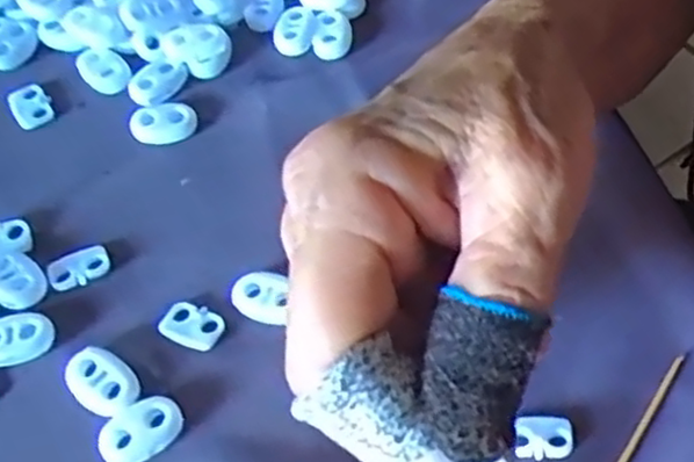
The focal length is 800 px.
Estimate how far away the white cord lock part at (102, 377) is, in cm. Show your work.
Endpoints: (75, 354), (127, 406)
True size: about 2.1 cm
Size in the image = sqrt((127 - 75)^2 + (406 - 354)^2) = 74 px
Depth = focal length * true size / size in the image = 800 * 2.1 / 74 = 22.7 cm
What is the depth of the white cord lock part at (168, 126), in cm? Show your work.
Endpoints: (129, 130), (198, 117)
True size: about 2.4 cm
Size in the image = sqrt((198 - 129)^2 + (130 - 117)^2) = 70 px
Depth = focal length * true size / size in the image = 800 * 2.4 / 70 = 27.4 cm
